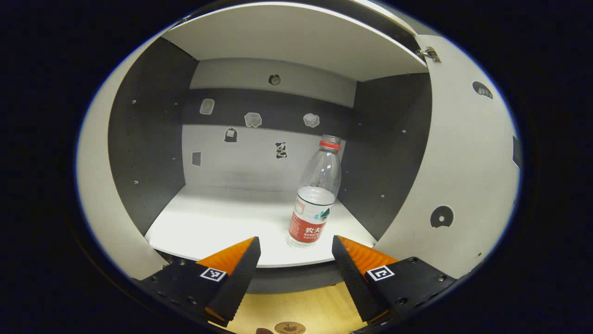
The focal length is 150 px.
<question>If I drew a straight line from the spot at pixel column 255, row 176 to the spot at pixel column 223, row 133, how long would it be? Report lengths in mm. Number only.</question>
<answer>173</answer>
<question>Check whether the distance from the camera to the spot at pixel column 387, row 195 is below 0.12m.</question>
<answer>no</answer>
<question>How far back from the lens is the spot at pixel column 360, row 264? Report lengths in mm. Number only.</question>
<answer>81</answer>
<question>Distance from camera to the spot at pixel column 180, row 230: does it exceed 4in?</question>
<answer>yes</answer>
